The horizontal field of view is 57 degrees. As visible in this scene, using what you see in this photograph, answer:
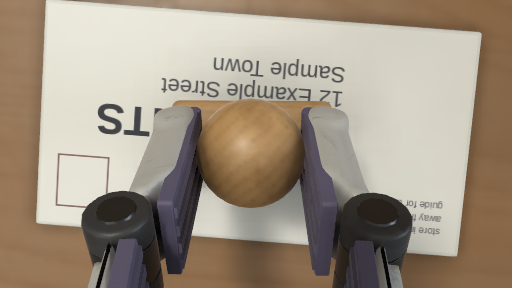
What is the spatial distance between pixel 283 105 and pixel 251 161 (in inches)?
2.51

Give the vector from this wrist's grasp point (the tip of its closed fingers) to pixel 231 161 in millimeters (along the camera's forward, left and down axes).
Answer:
(-12, 5, -2)

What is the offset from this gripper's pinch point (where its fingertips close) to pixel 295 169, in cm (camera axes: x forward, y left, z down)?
(-0.7, -1.2, 0.0)

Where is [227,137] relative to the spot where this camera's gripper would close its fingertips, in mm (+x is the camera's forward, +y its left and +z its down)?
(-11, 6, -9)

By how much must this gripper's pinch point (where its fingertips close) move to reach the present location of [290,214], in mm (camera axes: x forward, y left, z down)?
(87, -18, 26)

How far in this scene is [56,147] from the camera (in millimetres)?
222

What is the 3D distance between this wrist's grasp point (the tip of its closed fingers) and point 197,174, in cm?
1.5

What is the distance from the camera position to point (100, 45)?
0.218 meters

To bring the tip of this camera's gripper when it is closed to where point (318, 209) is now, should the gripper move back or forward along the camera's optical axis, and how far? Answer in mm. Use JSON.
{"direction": "back", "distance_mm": 29}

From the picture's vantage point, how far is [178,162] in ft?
0.388

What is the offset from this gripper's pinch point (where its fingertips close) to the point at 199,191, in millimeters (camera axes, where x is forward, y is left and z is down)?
(4, 15, 7)

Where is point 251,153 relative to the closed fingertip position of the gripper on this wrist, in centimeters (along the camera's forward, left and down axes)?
(-1.4, 0.0, -0.5)

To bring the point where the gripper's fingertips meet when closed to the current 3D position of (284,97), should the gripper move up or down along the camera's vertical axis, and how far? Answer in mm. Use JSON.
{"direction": "up", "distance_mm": 28}

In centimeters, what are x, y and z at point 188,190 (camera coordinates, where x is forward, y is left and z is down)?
(12.2, 1.7, 1.2)

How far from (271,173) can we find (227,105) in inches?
0.91

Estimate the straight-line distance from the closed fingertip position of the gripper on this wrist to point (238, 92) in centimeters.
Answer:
8.9

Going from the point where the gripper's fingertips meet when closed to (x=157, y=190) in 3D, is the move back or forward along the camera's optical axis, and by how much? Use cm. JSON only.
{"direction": "back", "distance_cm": 2.4}

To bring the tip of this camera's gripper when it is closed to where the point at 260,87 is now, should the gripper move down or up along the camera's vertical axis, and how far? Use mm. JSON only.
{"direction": "up", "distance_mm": 33}

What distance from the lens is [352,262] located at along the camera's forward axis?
94 mm

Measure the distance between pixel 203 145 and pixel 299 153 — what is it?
26 mm
